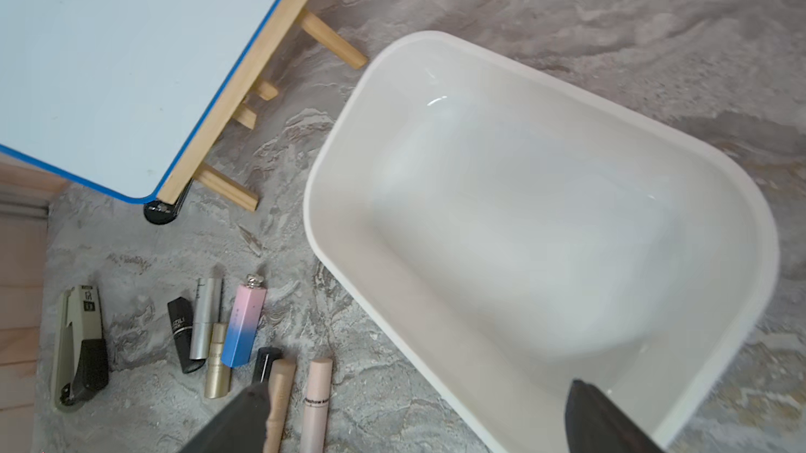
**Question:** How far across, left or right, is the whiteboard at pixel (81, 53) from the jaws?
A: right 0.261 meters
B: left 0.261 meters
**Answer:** B

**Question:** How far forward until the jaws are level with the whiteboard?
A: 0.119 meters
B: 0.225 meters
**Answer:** B

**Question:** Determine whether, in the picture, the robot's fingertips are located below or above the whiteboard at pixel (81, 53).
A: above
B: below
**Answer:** B

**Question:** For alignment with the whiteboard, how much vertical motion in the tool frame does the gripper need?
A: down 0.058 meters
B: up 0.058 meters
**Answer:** B

